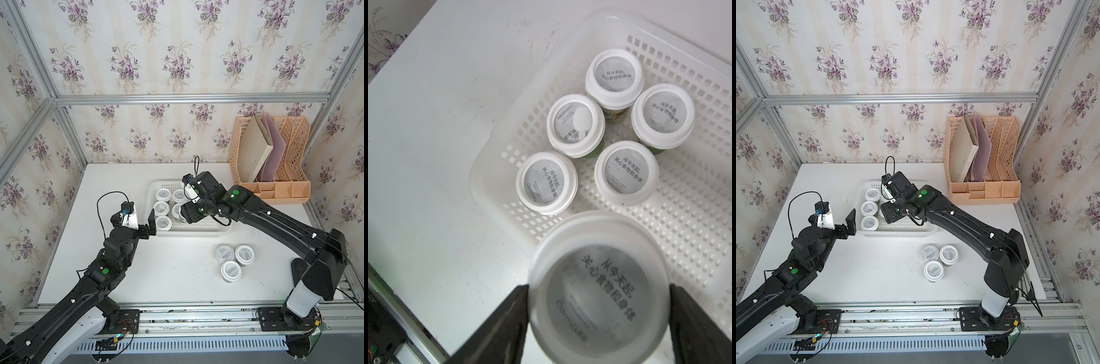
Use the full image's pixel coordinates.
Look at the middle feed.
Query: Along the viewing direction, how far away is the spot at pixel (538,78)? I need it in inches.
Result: 9.8
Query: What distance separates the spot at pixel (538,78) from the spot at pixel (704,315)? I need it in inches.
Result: 9.9
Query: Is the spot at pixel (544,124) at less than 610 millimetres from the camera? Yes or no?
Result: Yes.
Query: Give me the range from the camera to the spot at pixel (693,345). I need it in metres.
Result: 0.061
